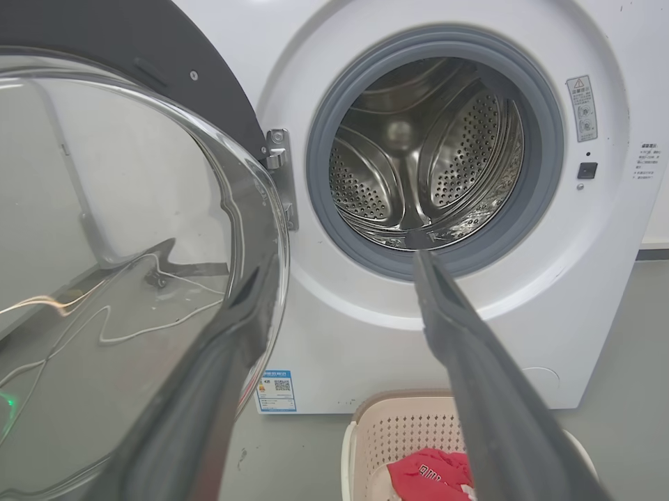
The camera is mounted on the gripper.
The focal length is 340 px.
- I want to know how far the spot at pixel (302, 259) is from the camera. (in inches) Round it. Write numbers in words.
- Twenty-one inches
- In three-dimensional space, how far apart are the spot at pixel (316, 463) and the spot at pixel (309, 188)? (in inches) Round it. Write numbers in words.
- Nineteen inches
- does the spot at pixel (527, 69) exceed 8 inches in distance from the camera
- Yes
